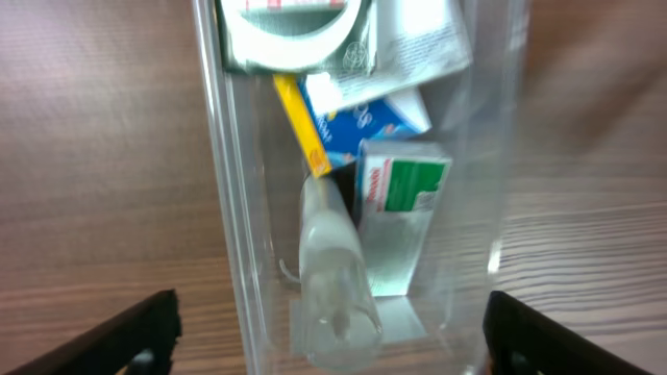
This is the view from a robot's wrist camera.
Operator: What is the depth value of the point at (277, 228) in centimetres?
Robot: 25.8 cm
Operator: What is the depth value of the point at (514, 107) in centimetres?
Robot: 25.4 cm
Operator: What is the depth value of the point at (240, 277) in centimetres?
Robot: 26.6 cm
Operator: What is the depth value of the point at (73, 232) in centimetres?
Robot: 24.2 cm
